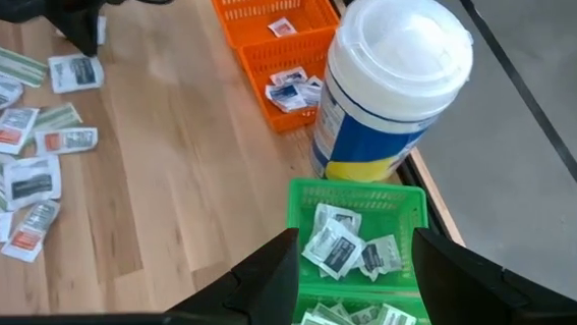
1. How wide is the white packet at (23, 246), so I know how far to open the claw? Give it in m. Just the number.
0.029
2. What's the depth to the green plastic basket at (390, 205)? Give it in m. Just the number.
0.397
